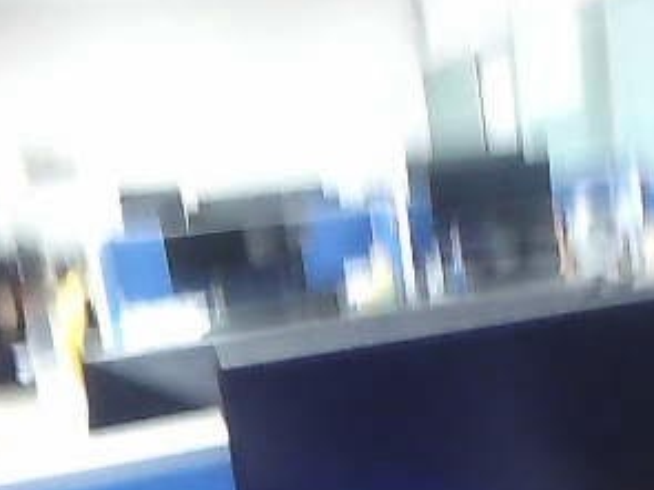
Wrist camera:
Are the camera and the spot at pixel (154,278) separated by more than 27 feet?
A. Yes
B. No
B.
Which would the camera see as farther away: the spot at pixel (238,440) or the spot at pixel (14,36)?
A. the spot at pixel (14,36)
B. the spot at pixel (238,440)
A.
Depth reading at the spot at pixel (644,422)?
A. 1.0 feet
B. 2.5 feet
C. 3.9 feet
D. 1.6 feet
B.
Find the depth of the spot at pixel (209,289).
A. 18.8 feet
B. 10.9 feet
B.
